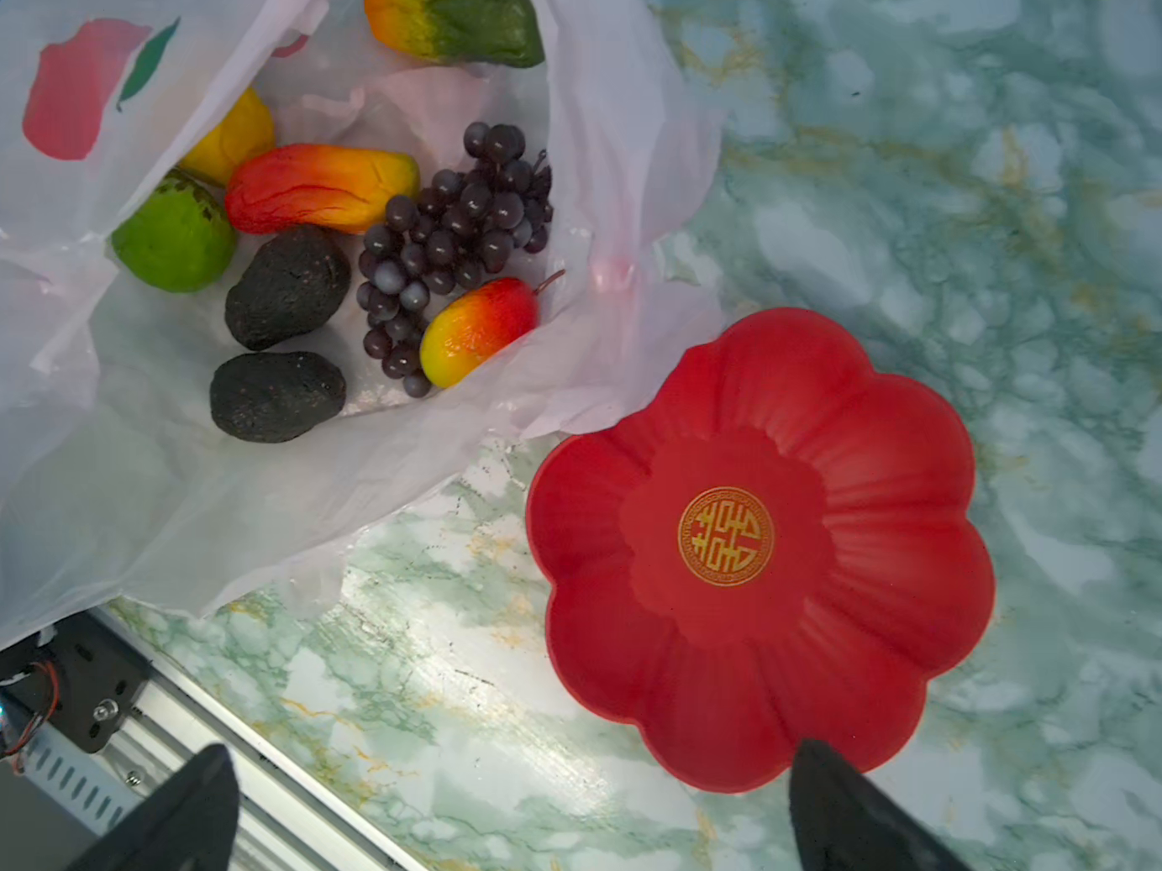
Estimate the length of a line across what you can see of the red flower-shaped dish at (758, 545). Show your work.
Actual span ≈ 23.4 cm
Opposite edges: (632, 722), (900, 376)
Span in the image = √((900 - 632)² + (722 - 376)²) = 438 px
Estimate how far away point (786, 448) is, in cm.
35.9
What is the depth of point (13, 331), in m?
0.195
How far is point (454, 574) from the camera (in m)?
0.379
